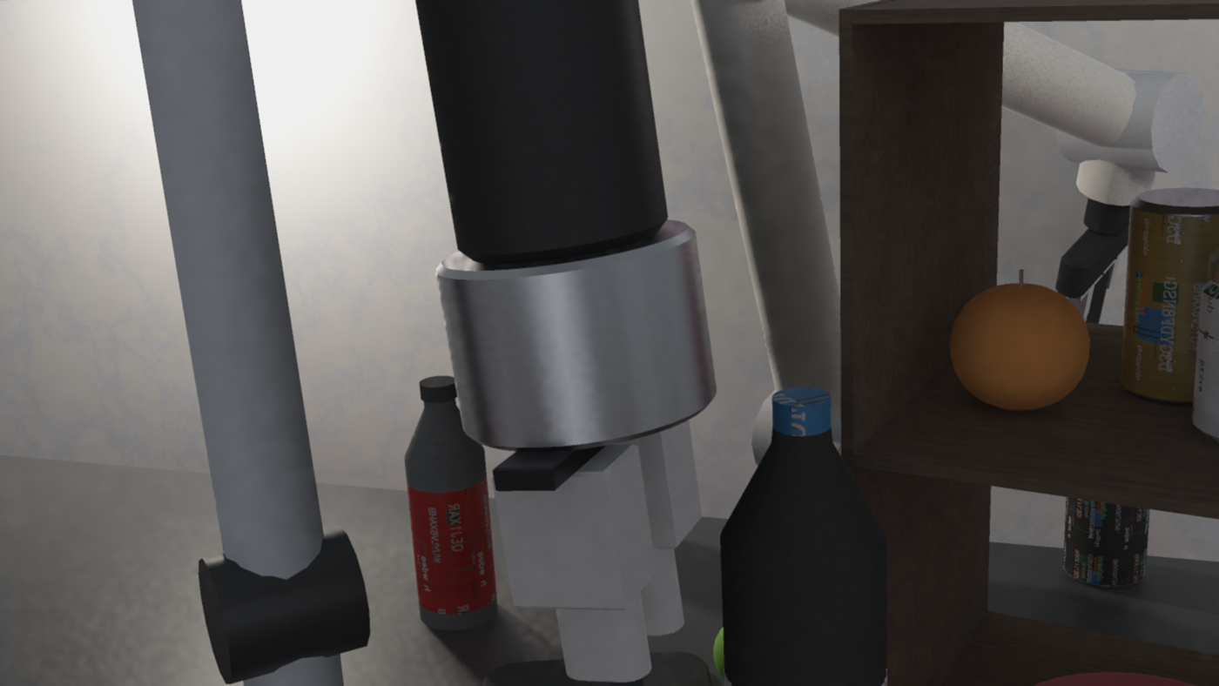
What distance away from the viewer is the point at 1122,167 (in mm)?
1254

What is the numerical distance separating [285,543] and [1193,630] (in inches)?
27.97

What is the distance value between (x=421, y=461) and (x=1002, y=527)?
0.75 m

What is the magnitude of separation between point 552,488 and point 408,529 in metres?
1.04

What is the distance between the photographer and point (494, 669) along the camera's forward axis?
1067 millimetres

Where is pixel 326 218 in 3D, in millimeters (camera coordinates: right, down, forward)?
(-350, -153, 1734)

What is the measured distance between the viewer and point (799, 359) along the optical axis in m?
1.12

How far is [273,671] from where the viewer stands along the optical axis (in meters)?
0.81

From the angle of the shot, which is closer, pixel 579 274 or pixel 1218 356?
pixel 579 274

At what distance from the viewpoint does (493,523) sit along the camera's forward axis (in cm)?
135.4

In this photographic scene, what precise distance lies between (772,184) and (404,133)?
0.72 metres

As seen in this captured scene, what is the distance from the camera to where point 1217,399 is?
77.1 centimetres

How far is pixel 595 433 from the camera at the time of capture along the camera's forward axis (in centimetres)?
34.0

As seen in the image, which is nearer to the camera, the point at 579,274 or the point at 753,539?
the point at 579,274

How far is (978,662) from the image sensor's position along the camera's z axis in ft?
3.43

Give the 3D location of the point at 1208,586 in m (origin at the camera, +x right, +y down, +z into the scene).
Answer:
(0.494, 0.201, 1.157)

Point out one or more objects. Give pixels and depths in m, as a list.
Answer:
- can [1166,291]: 0.824 m

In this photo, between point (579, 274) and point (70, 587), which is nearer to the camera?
point (579, 274)
